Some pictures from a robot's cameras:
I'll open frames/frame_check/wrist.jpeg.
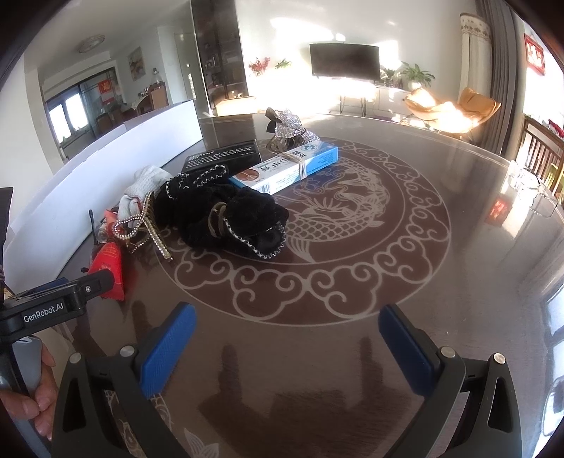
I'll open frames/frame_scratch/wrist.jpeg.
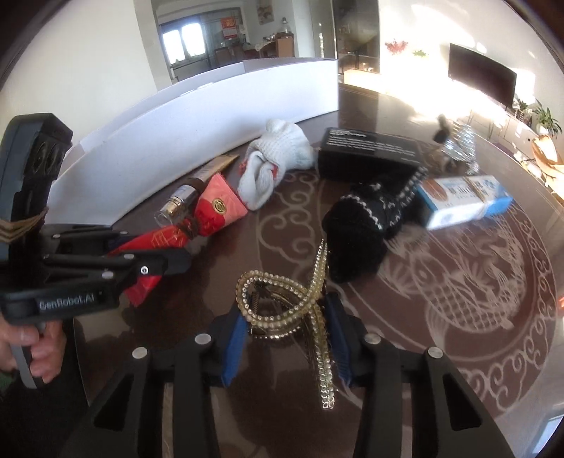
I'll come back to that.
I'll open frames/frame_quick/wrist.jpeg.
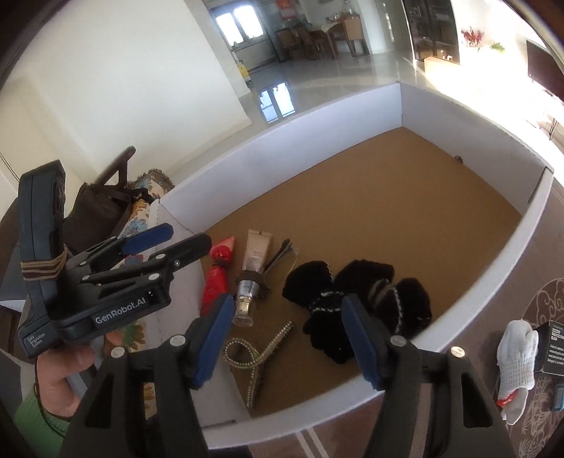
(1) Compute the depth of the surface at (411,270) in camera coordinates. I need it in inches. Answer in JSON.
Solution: {"answer_in": 7.8}
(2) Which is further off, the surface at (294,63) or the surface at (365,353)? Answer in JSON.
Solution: {"answer": "surface at (294,63)"}
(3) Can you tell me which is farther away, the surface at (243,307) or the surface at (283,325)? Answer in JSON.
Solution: {"answer": "surface at (283,325)"}
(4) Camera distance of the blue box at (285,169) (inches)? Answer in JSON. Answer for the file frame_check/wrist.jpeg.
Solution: {"answer_in": 8.2}
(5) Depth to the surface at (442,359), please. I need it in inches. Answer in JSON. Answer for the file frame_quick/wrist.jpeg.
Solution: {"answer_in": 2.5}
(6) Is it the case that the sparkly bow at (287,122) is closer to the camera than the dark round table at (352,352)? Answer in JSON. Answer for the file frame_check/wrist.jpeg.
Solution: {"answer": false}
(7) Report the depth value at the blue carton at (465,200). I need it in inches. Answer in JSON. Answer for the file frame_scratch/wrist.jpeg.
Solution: {"answer_in": 5.3}
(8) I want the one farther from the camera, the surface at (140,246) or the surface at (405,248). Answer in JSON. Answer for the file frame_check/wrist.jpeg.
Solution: {"answer": "surface at (140,246)"}
